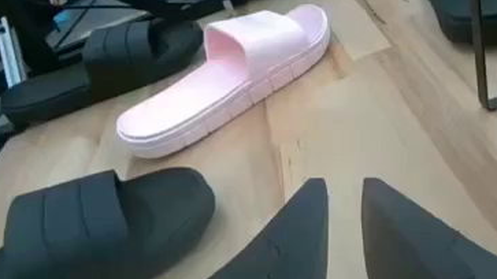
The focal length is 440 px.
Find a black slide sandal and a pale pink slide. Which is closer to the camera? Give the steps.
Black slide sandal: at (166, 203), depth ≈ 30.4 cm
Pale pink slide: at (266, 45), depth ≈ 42.6 cm
Compare the depths: 30.4 < 42.6
Closer to the camera: black slide sandal
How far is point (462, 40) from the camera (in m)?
0.385
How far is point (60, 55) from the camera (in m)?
0.717
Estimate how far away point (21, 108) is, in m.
0.548
